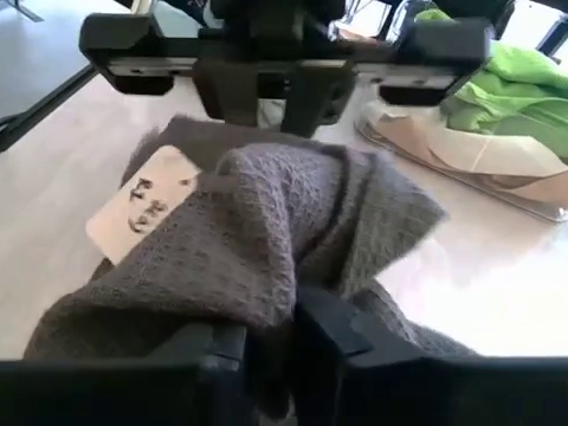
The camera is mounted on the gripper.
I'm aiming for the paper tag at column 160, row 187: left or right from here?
left
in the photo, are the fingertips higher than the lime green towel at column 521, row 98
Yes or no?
no
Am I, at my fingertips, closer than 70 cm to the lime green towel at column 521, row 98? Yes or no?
yes
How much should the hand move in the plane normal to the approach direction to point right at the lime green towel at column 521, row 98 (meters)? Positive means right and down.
0.245, -0.034
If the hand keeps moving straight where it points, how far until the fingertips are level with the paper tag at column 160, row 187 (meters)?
0.054
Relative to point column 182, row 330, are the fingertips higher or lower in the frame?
higher
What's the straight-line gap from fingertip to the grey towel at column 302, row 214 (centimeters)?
2.1
